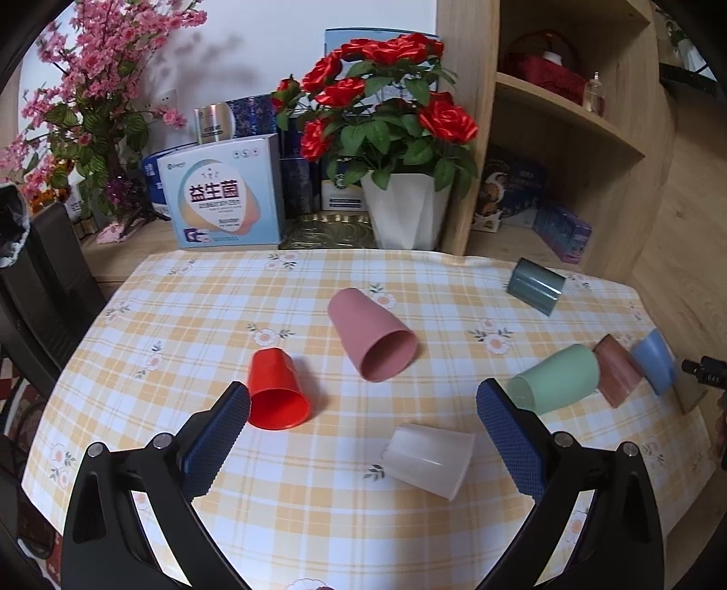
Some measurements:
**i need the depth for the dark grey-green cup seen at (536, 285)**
39.7 centimetres

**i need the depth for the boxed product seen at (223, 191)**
50.4 centimetres

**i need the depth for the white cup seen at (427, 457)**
19.5 centimetres

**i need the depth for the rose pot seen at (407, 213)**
45.9 centimetres

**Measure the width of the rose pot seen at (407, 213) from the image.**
13.8 centimetres

